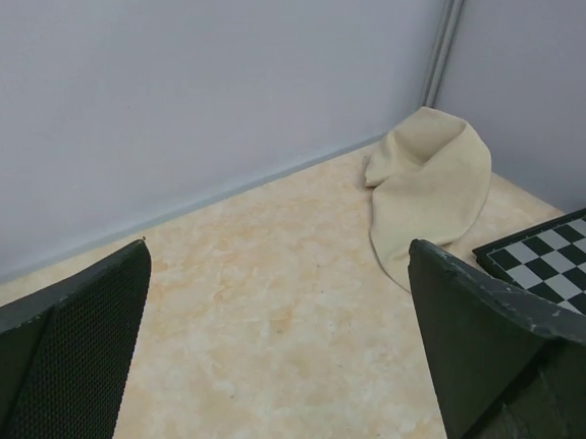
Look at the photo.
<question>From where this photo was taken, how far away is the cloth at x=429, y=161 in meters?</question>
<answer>0.714</answer>
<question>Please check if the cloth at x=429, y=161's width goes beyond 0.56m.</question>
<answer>No</answer>
